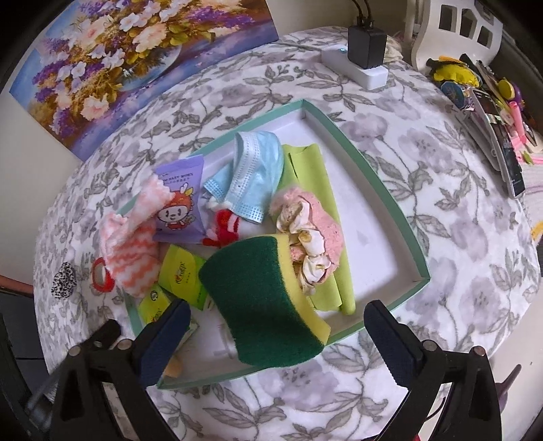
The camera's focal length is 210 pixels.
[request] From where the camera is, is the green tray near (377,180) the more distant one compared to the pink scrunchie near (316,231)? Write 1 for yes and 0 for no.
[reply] 1
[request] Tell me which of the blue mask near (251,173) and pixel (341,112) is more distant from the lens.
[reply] pixel (341,112)
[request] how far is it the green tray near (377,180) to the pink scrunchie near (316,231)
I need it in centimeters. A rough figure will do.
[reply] 8
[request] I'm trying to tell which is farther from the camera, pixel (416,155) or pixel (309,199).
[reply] pixel (416,155)
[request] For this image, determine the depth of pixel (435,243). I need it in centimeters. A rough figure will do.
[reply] 17
